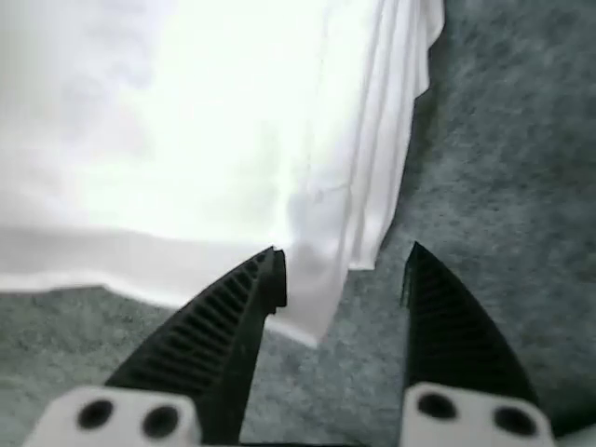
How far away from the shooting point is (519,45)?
0.375 feet

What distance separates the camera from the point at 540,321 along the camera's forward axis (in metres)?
0.165

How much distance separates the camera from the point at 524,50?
0.115 metres

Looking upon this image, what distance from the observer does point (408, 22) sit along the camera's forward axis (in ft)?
0.365

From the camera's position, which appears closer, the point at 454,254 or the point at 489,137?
the point at 489,137

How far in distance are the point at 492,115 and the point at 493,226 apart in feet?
0.129

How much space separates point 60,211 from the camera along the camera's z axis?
0.528 feet

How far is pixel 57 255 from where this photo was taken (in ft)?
0.570

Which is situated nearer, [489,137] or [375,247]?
[489,137]

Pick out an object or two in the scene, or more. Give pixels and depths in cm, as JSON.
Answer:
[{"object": "layered hem", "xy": [372, 169], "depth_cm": 13.6}]

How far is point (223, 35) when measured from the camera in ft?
0.398

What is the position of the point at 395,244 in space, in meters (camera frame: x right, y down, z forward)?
(0.037, 0.010, 0.153)

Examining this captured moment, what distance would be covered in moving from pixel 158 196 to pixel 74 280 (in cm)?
6.3

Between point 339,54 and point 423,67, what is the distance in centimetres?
2.4

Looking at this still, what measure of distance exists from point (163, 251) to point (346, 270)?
72mm

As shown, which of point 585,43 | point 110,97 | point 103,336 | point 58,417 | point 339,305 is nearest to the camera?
point 58,417

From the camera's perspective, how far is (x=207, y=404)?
78mm

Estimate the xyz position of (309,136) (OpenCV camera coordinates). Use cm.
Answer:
(0.5, -2.5, 13.3)
